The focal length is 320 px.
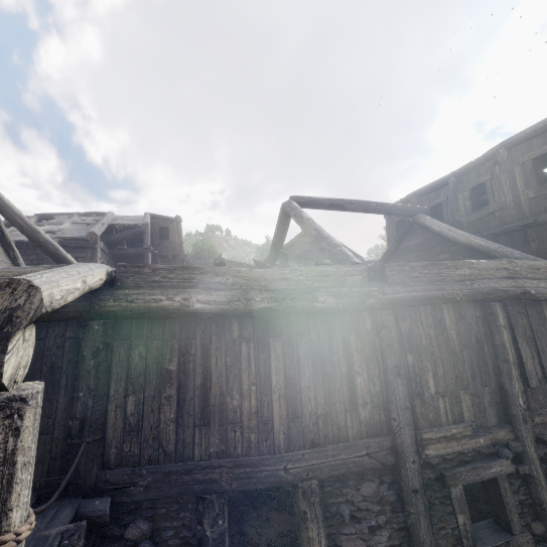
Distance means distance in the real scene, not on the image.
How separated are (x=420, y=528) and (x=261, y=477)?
262 centimetres

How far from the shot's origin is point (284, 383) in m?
5.28

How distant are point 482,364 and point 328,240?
3.82m

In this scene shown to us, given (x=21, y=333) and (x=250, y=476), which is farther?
(x=250, y=476)

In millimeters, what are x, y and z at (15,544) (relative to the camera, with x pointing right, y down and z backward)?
(-1891, 1978, -2388)

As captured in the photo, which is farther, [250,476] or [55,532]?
[250,476]

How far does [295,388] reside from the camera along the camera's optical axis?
17.4ft

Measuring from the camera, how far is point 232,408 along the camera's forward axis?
5007 mm

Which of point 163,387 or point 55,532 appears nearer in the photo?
point 55,532

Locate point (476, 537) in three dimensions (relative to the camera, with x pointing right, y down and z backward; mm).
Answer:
(3379, 4390, -5710)

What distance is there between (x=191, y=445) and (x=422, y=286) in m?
4.79

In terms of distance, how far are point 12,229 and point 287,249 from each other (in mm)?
17754

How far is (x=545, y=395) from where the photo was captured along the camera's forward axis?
641 cm

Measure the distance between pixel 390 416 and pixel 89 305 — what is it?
16.6 ft

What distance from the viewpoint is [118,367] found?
4.69 m

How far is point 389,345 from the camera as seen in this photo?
5.71m

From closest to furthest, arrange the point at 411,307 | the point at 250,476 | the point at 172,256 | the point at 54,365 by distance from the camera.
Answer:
the point at 54,365 < the point at 250,476 < the point at 411,307 < the point at 172,256

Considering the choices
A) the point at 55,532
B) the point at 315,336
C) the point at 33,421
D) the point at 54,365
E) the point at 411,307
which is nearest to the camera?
the point at 33,421

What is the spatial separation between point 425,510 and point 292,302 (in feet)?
12.5

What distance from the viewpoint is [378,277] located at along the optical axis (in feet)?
20.5

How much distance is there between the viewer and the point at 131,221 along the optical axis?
21.0 m

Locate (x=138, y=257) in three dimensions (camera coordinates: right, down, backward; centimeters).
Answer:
(-942, -114, -2206)

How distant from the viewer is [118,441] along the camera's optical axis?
14.9 feet
